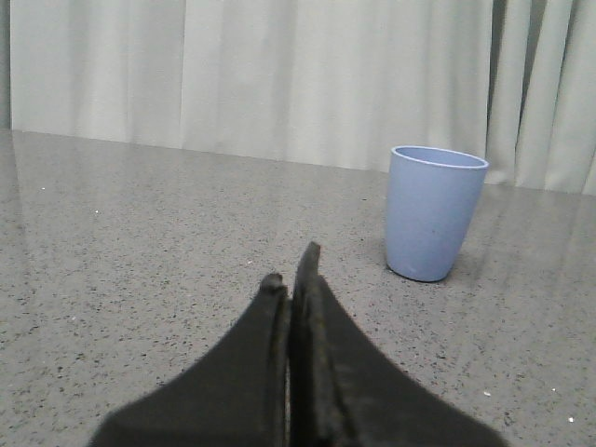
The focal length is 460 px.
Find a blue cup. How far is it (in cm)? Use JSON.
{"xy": [435, 183], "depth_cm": 35.4}
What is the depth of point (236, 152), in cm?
79.5
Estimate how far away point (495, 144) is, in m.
0.773
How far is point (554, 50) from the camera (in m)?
0.727
